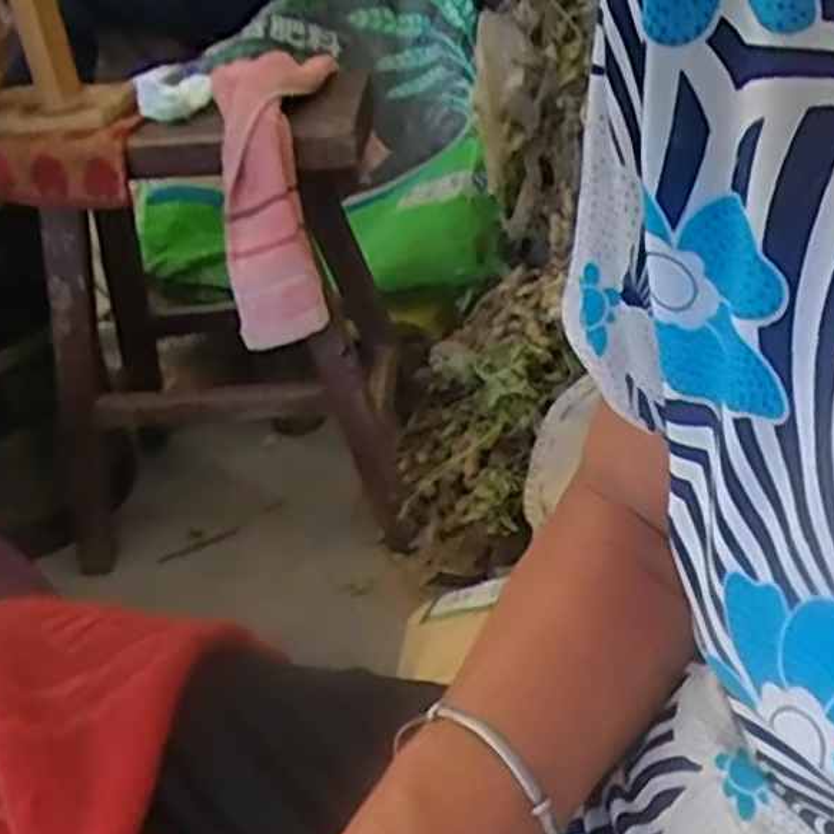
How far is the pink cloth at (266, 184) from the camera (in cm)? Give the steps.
Edge pixels: (273, 50), (262, 352)
Real size ≈ 25.5 cm
Size in pixels = sqrt((273 - 262)^2 + (352 - 50)^2) = 302 px
Focal length ≈ 950 px
Distance from the camera = focal length * real size / size in pixels = 950 * 25.5 / 302 = 80.2 cm
